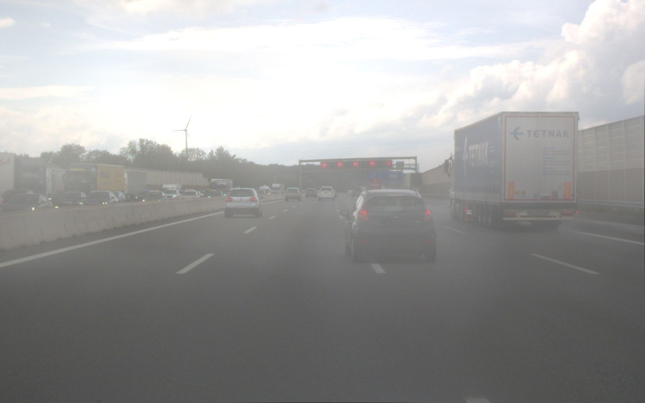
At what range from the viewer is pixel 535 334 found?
12.3 metres

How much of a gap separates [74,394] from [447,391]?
2.75 metres

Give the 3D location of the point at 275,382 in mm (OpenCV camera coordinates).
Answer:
(-347, 1419, 8898)

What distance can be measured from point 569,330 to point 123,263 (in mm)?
12413

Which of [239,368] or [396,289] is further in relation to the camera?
[396,289]

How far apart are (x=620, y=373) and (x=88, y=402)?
14.4ft

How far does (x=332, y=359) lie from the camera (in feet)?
33.9

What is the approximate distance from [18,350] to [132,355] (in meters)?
1.18

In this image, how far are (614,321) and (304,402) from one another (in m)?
6.08

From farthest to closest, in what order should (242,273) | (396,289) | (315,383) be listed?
(242,273)
(396,289)
(315,383)

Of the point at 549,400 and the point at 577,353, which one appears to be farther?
the point at 577,353

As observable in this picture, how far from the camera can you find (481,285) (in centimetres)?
1782

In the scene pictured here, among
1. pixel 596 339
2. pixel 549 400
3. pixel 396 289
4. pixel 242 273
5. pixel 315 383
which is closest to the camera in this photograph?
pixel 549 400

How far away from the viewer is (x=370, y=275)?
65.6 ft

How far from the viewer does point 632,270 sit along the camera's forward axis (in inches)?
825

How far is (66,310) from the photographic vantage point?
1409cm

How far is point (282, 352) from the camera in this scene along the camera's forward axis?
34.4 ft

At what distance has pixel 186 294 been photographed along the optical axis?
16.1 meters

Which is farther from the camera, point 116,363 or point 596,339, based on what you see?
point 596,339

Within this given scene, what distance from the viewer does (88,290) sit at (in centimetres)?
1658

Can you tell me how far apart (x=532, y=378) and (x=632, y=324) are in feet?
13.6

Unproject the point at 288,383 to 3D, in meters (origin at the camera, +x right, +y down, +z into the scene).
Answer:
(-0.25, 1.44, 9.00)

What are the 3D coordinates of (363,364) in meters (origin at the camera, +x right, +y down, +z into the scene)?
(0.37, 1.42, 9.84)
